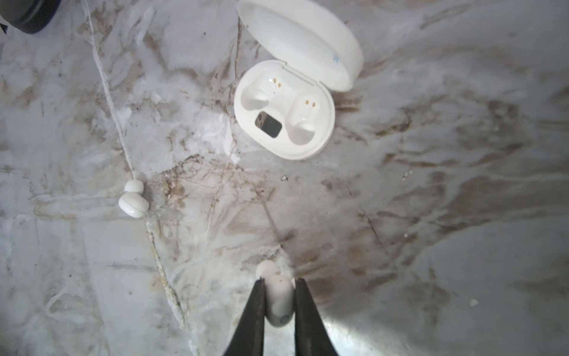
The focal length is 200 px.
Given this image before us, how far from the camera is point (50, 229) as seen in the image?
200mm

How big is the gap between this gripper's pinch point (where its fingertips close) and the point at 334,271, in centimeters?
3.2

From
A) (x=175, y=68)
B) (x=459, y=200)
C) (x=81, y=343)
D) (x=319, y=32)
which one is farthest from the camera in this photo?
(x=81, y=343)

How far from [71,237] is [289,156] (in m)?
0.229

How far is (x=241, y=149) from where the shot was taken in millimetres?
131

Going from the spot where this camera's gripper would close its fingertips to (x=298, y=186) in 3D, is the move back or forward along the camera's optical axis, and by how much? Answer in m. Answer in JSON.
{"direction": "forward", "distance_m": 0.022}

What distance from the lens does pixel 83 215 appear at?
183 mm

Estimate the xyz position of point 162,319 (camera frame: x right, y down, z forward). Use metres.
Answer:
(-0.087, 0.098, 0.147)

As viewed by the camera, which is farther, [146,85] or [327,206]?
[146,85]

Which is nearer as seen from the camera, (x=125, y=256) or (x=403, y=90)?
(x=403, y=90)

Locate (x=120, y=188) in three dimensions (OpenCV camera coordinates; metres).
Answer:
(-0.136, 0.009, 0.168)

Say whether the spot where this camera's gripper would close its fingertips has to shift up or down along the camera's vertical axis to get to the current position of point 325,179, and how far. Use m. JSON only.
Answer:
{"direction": "up", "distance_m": 0.050}

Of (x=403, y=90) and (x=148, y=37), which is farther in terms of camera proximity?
(x=148, y=37)

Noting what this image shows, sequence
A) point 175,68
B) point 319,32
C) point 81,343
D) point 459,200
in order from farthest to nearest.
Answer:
1. point 81,343
2. point 175,68
3. point 459,200
4. point 319,32

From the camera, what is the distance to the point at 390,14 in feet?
0.341

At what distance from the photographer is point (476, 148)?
0.090m

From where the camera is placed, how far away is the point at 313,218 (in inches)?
4.47

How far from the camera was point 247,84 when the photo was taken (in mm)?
113

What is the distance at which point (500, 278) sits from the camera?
0.086 meters

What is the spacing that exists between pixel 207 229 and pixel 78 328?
0.544ft

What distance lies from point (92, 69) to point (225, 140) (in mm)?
164

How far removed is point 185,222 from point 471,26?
19.2 cm

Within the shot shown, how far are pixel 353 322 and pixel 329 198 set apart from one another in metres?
0.061

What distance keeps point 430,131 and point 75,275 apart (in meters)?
0.296

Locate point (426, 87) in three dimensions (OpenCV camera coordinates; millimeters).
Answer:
(72, -41, 98)

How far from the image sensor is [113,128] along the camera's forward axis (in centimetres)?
17.3

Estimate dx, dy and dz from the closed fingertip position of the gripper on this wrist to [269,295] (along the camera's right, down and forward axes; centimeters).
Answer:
(-0.5, -0.3, -1.0)
